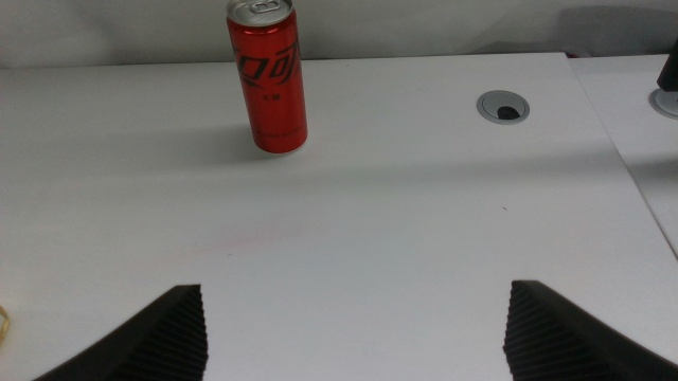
Estimate how far the red can sits to the left or right of the gripper tips. A rough figure will do.
Answer:
left: 7 centimetres
What forward advance puts the fingertips level with the red can? A rough figure will do.
Answer:
31 centimetres
As viewed from the wrist camera, by how much is the red can above or below the gripper's line? A rough figure will do.
Answer:
up: 3 centimetres
